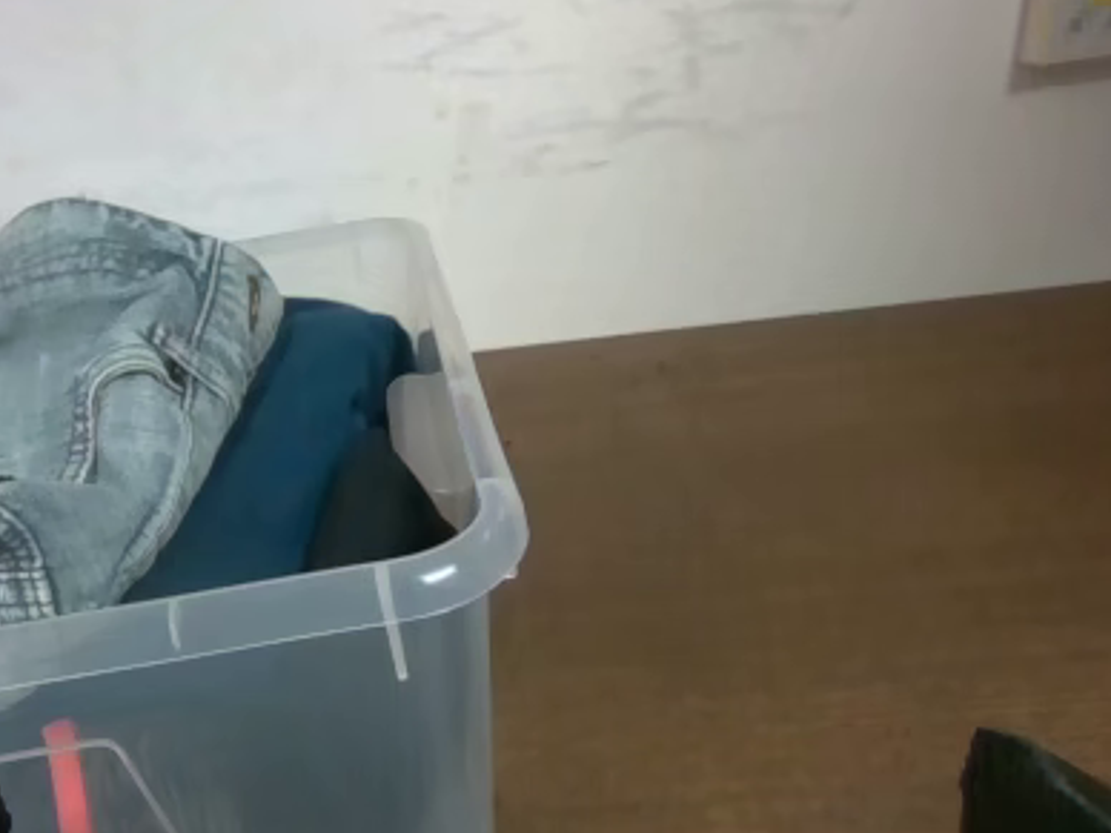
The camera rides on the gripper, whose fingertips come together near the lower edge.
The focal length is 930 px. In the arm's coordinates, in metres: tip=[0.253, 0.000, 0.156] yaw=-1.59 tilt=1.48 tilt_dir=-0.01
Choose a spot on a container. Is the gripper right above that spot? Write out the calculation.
Container: at (264, 711)
Going straight down, the gripper lands: below the picture
Offset right in the picture: about -0.049 m
Offset up in the picture: about 0.086 m
Picture right, in the arm's axes = (cos(yaw), sin(yaw)) = (cos(-1.59), sin(-1.59)) = (-0.019, -1.000)
Picture up, in the arm's axes = (-sin(yaw), cos(yaw)) = (1.000, -0.019)
Move = offset right * picture right + offset up * picture up = -0.049 * (-0.019, -1.000) + 0.086 * (1.000, -0.019) = (0.087, 0.047) m
New position = tip + move = (0.253, 0.000) + (0.087, 0.047) = (0.340, 0.047) m
Length of the move = sqrt(0.087^2 + 0.047^2) = 0.099 m
Lined up (within 0.02 m)? 0.099 >= 0.02, so no
